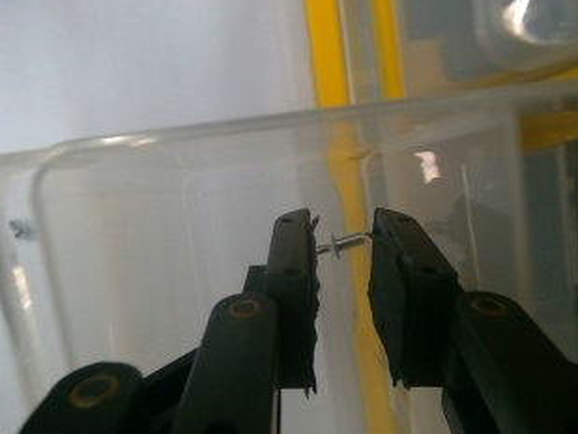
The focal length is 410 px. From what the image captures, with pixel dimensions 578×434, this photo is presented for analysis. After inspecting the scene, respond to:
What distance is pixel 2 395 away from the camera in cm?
25.8

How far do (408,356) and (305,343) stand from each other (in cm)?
2.0

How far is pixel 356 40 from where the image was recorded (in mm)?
222

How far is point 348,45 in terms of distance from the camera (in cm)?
22.3

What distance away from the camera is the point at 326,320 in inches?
10.49

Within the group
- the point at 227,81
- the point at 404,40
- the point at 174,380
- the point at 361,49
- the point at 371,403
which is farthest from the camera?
the point at 371,403

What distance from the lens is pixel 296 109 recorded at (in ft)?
0.825

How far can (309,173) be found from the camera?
25.6 cm

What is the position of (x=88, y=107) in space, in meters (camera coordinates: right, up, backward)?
(-0.118, 0.065, -0.245)

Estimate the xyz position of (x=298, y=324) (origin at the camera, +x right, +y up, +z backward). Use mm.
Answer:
(2, -21, -79)

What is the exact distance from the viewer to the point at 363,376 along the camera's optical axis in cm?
26.8

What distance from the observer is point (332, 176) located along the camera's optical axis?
255 mm

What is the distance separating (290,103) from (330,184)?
0.182 feet

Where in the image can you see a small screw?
[341,242]

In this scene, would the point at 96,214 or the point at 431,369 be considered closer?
the point at 431,369

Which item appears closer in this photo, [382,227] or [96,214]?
[382,227]

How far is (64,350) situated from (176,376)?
9.09 inches

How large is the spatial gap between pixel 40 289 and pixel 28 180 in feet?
0.217
